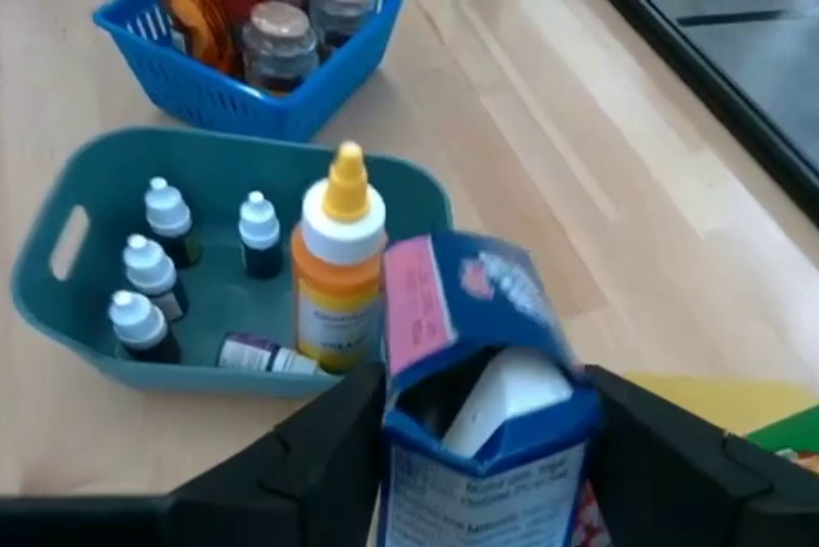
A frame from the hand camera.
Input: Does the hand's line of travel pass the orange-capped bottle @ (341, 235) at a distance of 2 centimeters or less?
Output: No.
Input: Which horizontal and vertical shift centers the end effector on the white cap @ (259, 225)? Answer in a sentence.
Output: In the wrist camera view, aligning the jaws with the white cap @ (259, 225) takes a move of 8.8 centimeters to the left and 0.2 centimeters up.
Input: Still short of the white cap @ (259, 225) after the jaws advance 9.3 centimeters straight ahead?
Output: Yes.
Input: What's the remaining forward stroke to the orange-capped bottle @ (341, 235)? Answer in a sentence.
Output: The forward offset of the orange-capped bottle @ (341, 235) from the gripper's fingertips along the gripper's pointing direction is 7.1 centimeters.
